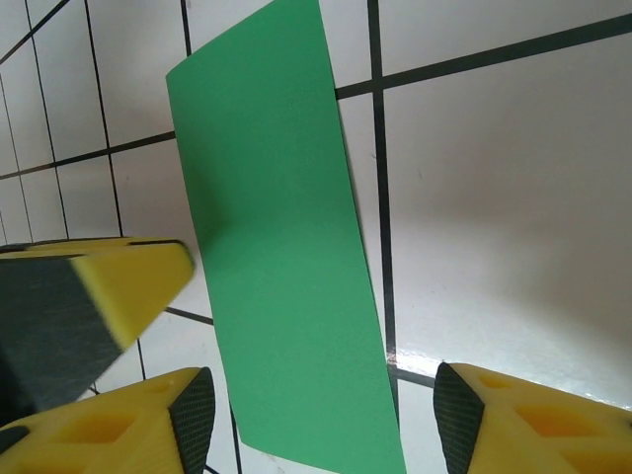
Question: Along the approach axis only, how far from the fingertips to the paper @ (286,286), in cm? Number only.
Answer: 7.4

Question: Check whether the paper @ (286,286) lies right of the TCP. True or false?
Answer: False.

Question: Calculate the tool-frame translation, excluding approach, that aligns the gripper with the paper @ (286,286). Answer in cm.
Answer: 1.5 left / 2.1 down

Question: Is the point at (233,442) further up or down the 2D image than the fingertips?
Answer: Down.

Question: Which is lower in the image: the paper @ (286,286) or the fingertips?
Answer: The fingertips.

